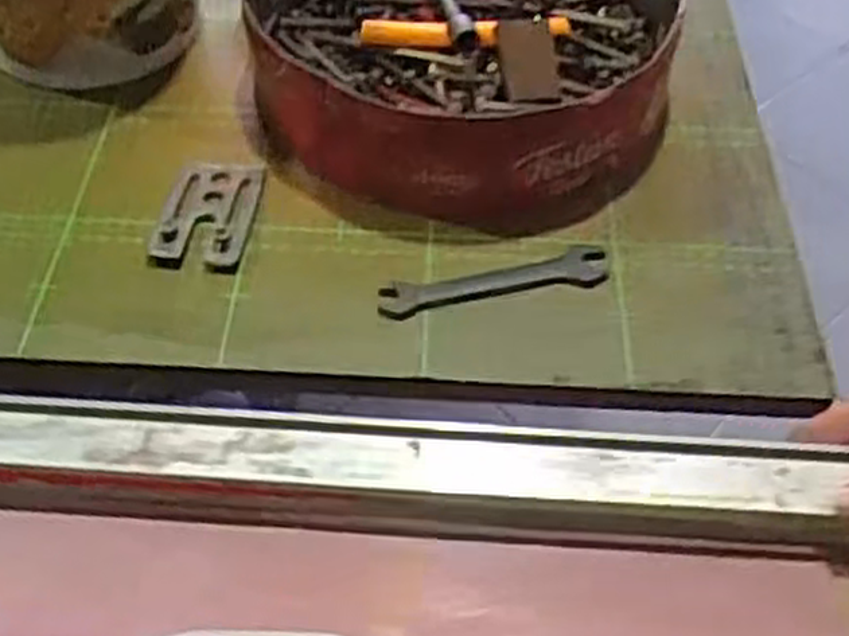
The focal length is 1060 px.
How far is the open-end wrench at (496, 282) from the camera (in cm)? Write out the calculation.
Edge pixels: (379, 301), (608, 262)
Actual span parallel to the image plane: about 12.4 cm
Span in pixels = sqrt((608 - 379)^2 + (301 - 262)^2) = 232 px
Depth = focal length * actual span / span in pixels = 1060 * 12.4 / 232 = 56.7 cm
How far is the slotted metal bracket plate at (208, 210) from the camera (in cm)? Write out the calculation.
Edge pixels: (147, 260), (263, 167)
Actual span parallel to the image plane: about 8.4 cm
Span in pixels = sqrt((263 - 147)^2 + (260 - 167)^2) = 149 px
Depth = focal length * actual span / span in pixels = 1060 * 8.4 / 149 = 59.8 cm
